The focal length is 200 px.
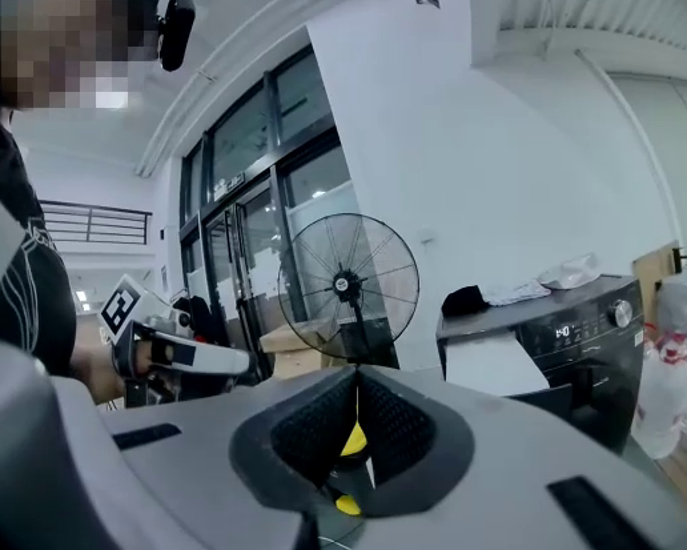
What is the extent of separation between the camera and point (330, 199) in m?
1.869

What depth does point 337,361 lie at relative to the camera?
136.8 cm

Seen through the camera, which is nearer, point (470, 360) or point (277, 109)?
point (470, 360)

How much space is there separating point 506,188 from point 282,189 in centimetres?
209.0

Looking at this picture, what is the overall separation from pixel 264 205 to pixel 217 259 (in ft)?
3.755

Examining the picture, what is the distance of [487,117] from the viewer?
3.147ft

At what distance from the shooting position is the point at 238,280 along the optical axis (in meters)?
2.365

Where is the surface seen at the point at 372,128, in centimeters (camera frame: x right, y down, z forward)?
(20.5, -111.9, 132.1)

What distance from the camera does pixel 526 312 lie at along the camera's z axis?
1.315ft

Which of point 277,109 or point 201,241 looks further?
point 201,241

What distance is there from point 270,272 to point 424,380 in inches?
89.44

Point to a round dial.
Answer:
[618, 316]

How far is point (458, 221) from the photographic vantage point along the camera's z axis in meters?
1.106

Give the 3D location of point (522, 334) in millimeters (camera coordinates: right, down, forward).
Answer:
(415, 143, 359)

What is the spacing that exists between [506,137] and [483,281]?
981 mm

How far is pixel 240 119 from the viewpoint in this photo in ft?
8.545

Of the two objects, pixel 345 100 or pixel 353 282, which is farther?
pixel 345 100

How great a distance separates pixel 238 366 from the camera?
178mm
